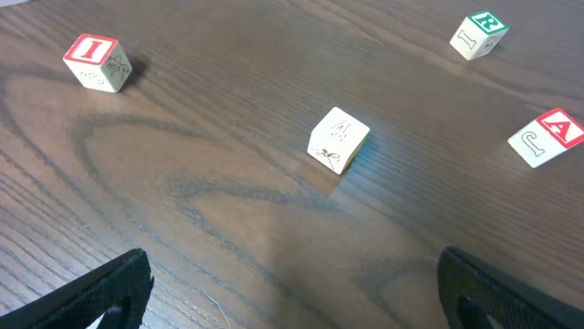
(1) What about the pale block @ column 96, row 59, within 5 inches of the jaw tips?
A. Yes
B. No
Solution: B
